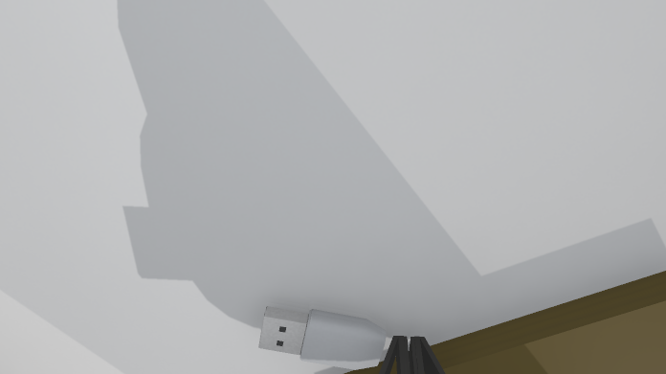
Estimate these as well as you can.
Q: What direction, left or right, puts the gripper in line with the USB stick?
A: To grasp the USB stick, the jaws have to slide left.
Q: Fingertips to the spot at pixel column 465, row 229, what's the distance?
A: Distance from the fingertips to the spot at pixel column 465, row 229: 38 mm.
Q: What's the horizontal offset of the spot at pixel column 156, row 132 from the tool tip in this view?
A: The side-to-side move that centers the gripper on the spot at pixel column 156, row 132 is 61 mm left.
Q: Project the fingertip-to-spot at pixel column 156, row 132 vector onto the approach axis: how long is it?
A: Looking down the gripper's axis, the fingertips are behind the spot at pixel column 156, row 132 by 10 mm.
